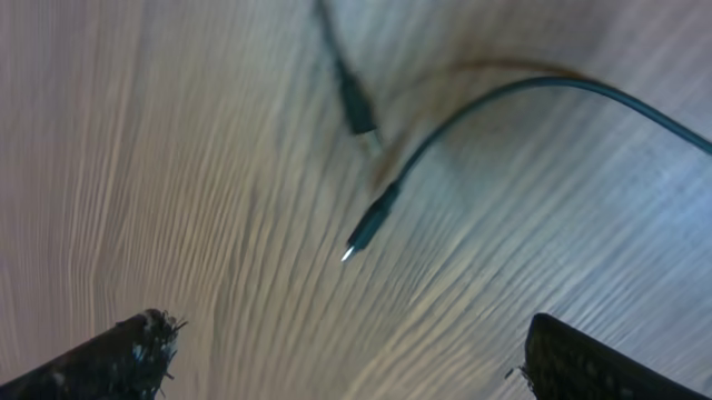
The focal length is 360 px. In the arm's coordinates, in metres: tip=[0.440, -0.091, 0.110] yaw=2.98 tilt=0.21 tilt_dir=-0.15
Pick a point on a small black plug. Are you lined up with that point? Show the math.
Small black plug: at (376, 215)
Where the gripper would land: (397, 176)
Error right in the picture ≈ -0.010 m
Error up in the picture ≈ -0.025 m
Picture right, in the arm's axes = (cos(yaw), sin(yaw)) = (cos(2.98), sin(2.98)) = (-0.987, 0.161)
Picture up, in the arm's axes = (-sin(yaw), cos(yaw)) = (-0.161, -0.987)
Move = error right * picture right + error up * picture up = -0.010 * (-0.987, 0.161) + (-0.025) * (-0.161, -0.987) = (0.014, 0.023) m
Target = tip + move = (0.440, -0.091) + (0.014, 0.023) = (0.454, -0.068) m
Length of the move = sqrt(0.014^2 + 0.023^2) = 0.027 m
Lined up (within 0.02 m)? 0.027 >= 0.02, so no
